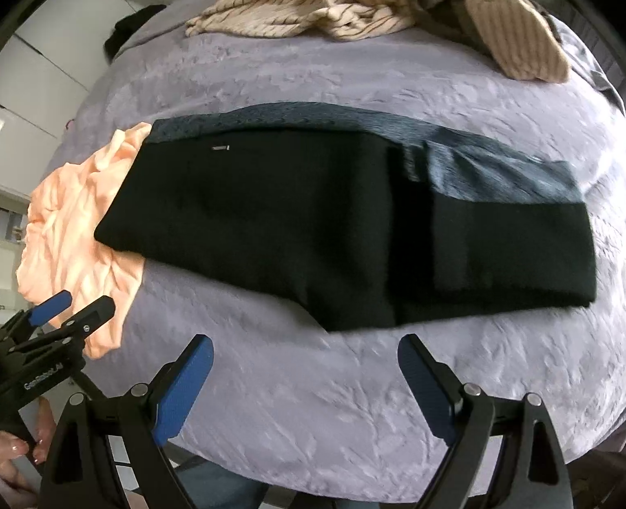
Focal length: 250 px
Could you estimate how far the surface at 321,287 is from the camera?
7.9 inches
Would the grey-blue lining strip at 494,170 be more than 5 inches from the camera in this shot?
Yep
How far away does the surface at 473,89 sit from the point where this was shot?
9.1 inches
is the surface at 252,299 further away than 6 inches from cam
Yep
Give the depth of the surface at 513,275 relative to the camera.
6.5 inches
Guess how far the surface at 197,304 is from the lens.
9.2 inches
I'd like to know the distance between the surface at 197,304 and the surface at 389,376.
7.7 inches
Depth of the surface at 173,178 from the viewer?
9.8 inches
